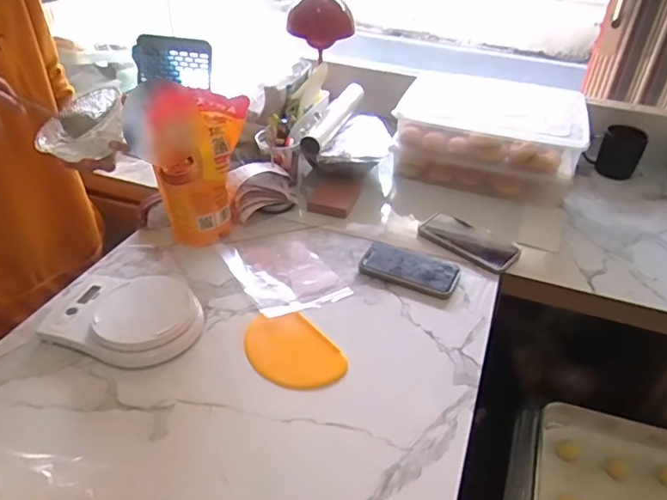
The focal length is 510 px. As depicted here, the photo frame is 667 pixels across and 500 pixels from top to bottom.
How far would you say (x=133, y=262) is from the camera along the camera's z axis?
2.687 feet

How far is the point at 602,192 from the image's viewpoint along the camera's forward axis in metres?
1.020

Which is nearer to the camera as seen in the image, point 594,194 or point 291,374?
point 291,374

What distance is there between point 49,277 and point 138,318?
0.931ft

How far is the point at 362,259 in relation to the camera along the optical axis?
831mm

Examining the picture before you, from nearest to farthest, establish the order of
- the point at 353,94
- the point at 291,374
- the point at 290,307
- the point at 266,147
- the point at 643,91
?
the point at 291,374 → the point at 290,307 → the point at 266,147 → the point at 353,94 → the point at 643,91

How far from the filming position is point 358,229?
1.031 metres

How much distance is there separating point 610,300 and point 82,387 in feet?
2.425

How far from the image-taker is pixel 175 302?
2.255 ft

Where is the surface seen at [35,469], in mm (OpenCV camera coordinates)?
(-298, 220, 529)

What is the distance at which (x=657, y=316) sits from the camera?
0.745m

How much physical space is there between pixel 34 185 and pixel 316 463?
1.949 feet

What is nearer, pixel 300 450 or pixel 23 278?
pixel 300 450

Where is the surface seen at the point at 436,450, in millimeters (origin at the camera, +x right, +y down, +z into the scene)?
(114, 222, 564)

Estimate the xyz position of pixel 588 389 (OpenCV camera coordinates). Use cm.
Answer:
(49.9, 27.4, 98.2)

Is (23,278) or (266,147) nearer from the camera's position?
(23,278)

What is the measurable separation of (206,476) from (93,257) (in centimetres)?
52.7

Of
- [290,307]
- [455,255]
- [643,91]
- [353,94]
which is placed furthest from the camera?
[643,91]

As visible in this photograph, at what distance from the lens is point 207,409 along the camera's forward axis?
60.7 centimetres

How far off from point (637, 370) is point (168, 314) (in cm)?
78.3

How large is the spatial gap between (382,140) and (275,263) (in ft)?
1.303

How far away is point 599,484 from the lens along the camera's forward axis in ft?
2.627

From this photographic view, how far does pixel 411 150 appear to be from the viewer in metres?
1.029
